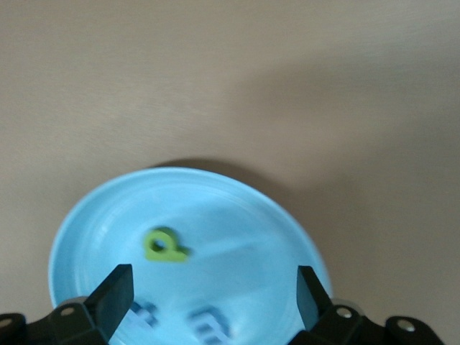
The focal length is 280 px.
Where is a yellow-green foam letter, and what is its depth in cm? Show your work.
Pixel: (164, 246)
Opposite edges: (166, 228), (166, 261)
Size in pixels = 261 - 228 = 33 px
Actual size ≈ 2.4 cm
Distance = focal length * actual size / size in pixels = 280 * 2.4 / 33 = 20.4 cm
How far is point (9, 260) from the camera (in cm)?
23.3
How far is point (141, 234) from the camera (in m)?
0.210
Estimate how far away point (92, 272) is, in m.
0.218
